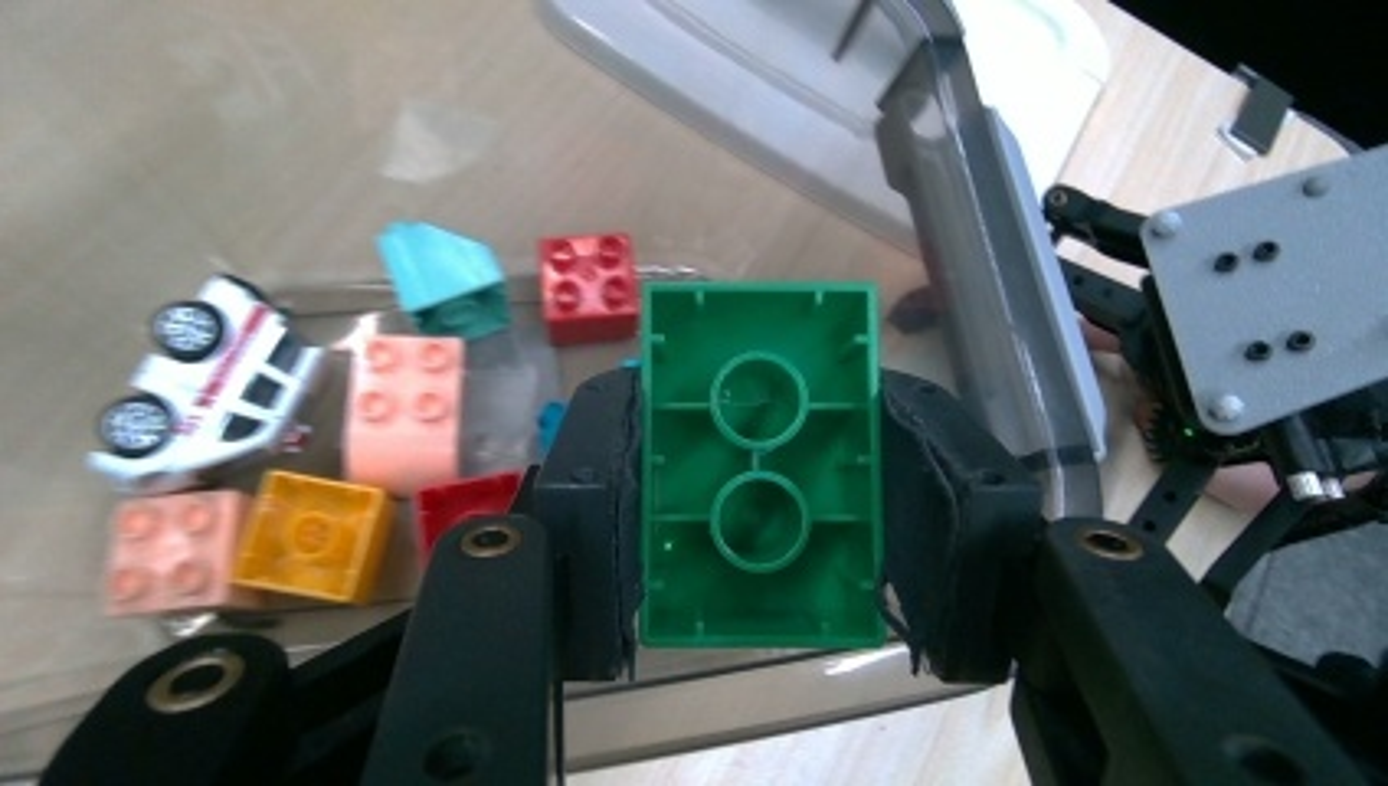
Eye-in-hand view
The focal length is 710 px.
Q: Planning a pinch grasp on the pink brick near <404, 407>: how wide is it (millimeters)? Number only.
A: 33
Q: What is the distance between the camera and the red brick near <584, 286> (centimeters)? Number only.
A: 23.8
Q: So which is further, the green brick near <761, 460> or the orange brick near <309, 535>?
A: orange brick
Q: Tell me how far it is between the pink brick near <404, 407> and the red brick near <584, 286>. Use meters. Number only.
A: 0.069
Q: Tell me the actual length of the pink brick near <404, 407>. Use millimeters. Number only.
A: 48
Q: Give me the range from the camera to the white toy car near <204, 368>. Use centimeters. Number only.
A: 19.0
